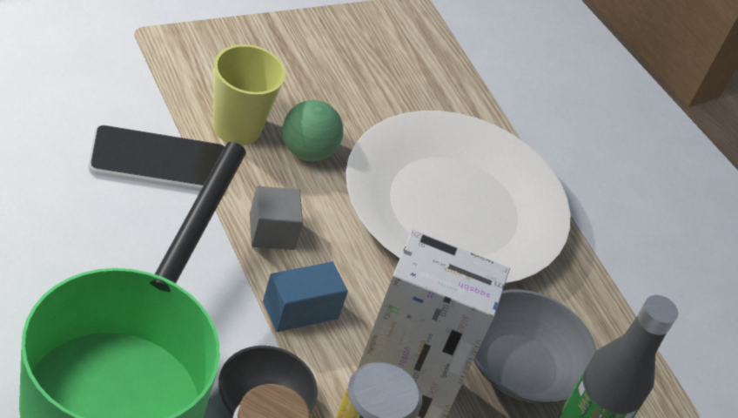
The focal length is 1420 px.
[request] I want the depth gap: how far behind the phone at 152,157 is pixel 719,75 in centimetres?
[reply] 160 centimeters
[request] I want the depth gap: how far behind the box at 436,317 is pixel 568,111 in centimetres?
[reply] 46 centimeters
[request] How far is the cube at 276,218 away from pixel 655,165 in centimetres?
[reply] 51 centimeters
